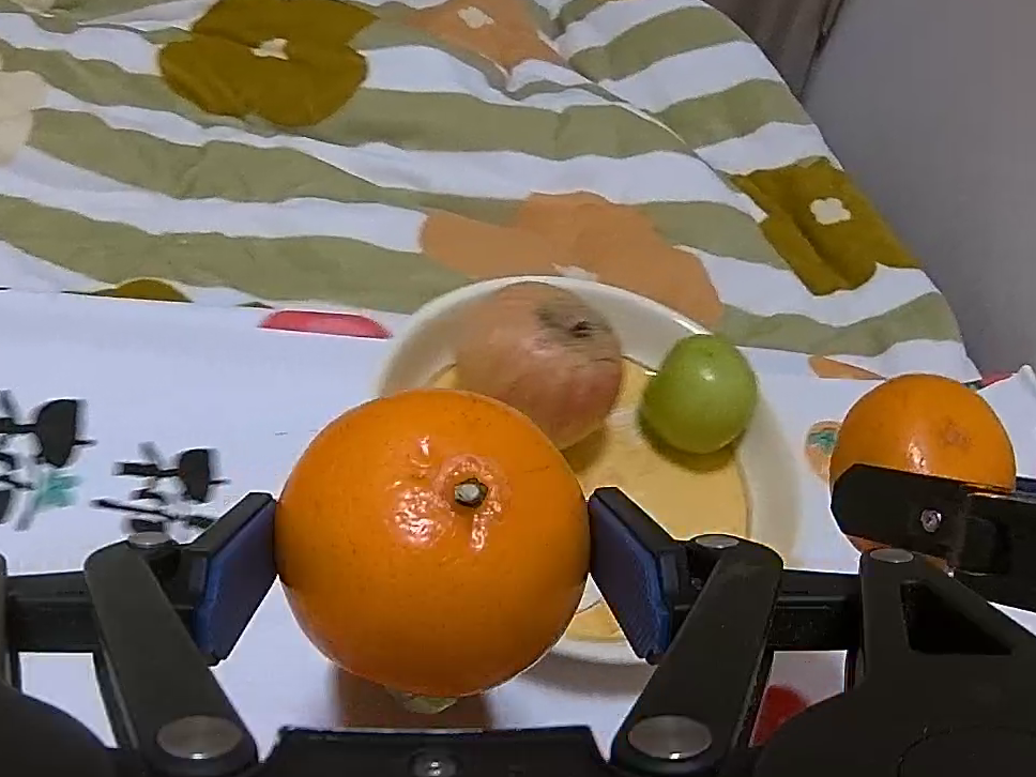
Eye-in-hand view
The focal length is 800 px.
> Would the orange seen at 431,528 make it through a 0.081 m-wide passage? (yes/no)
yes
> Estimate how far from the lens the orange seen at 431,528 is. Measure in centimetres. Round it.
13 cm
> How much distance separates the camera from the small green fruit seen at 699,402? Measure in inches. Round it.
13 in
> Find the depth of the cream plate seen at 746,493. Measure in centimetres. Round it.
35 cm
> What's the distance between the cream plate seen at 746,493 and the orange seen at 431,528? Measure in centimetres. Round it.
27 cm
